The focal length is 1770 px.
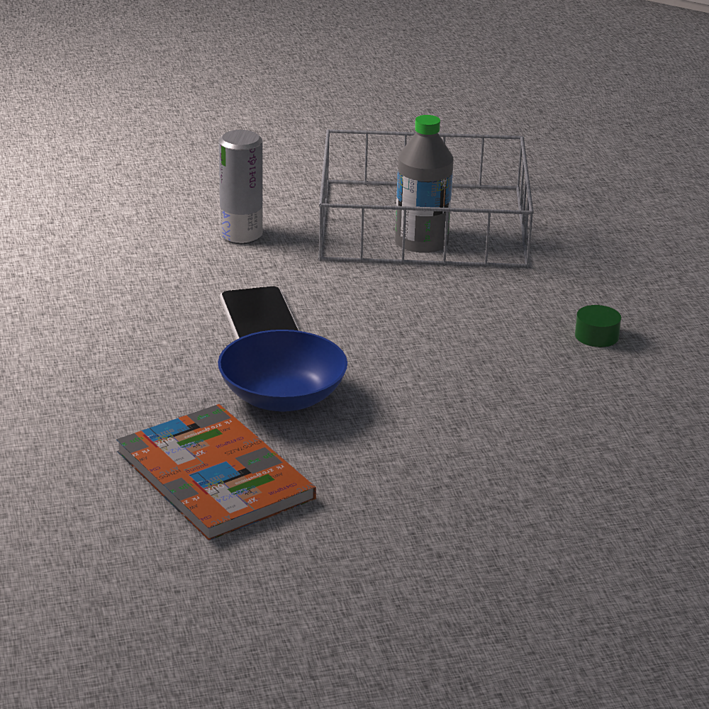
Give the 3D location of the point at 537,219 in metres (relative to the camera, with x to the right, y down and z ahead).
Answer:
(0.235, -0.174, 2.274)

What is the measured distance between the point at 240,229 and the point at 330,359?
1.086ft

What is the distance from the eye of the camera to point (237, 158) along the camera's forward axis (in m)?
2.130

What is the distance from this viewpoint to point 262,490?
1719 millimetres

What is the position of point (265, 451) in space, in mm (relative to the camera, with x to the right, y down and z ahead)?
(-89, 98, 1777)

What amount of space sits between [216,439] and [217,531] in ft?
0.464

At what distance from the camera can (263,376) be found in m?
1.920

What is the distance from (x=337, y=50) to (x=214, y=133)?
36.8 cm

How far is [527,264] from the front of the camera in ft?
7.070

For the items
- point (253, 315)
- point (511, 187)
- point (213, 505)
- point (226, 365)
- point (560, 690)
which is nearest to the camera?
point (560, 690)

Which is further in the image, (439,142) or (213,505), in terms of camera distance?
(439,142)

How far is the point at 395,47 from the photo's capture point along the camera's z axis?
2.781m

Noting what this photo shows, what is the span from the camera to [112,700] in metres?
1.482

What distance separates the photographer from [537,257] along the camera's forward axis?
2183 mm

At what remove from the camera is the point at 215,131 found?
248.5 cm

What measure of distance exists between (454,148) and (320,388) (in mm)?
668

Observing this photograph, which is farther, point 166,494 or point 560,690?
point 166,494
